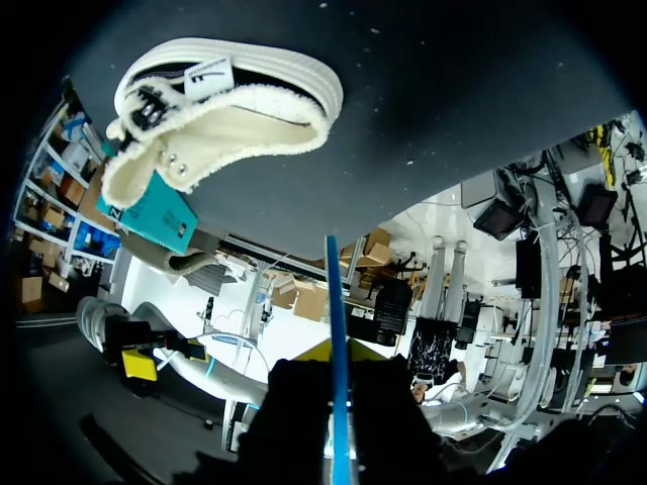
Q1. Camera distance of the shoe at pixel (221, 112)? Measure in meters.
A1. I'd estimate 0.151 meters.

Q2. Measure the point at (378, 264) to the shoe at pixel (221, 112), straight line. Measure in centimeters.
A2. It's about 201.8 centimeters.

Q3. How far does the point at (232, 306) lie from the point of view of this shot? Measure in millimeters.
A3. I'd estimate 3052 millimeters.

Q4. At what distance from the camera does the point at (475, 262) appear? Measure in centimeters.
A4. I'd estimate 206.9 centimeters.

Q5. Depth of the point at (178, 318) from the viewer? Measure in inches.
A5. About 109.3 inches.

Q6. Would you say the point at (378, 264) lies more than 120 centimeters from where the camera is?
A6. yes

